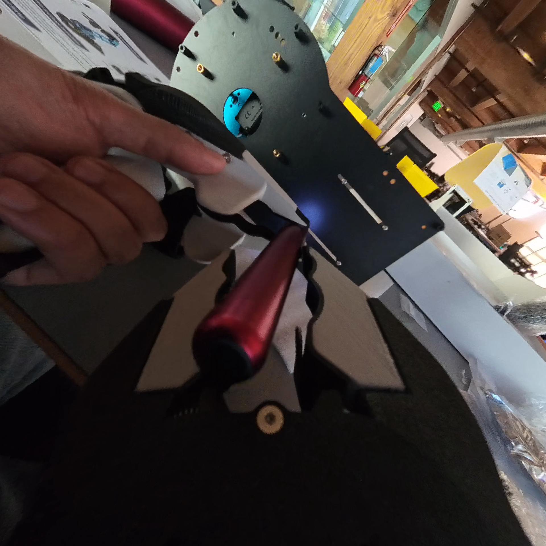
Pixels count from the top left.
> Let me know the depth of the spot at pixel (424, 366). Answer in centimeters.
Approximately 6.7 cm
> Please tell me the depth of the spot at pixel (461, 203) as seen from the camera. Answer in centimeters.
Approximately 140.5 cm
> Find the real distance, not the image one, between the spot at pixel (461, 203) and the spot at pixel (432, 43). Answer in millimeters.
Approximately 4674 mm
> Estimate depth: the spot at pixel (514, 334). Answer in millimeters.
Approximately 355 mm
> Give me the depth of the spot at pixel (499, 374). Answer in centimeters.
Approximately 38.0 cm
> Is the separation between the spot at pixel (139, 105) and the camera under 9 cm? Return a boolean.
False
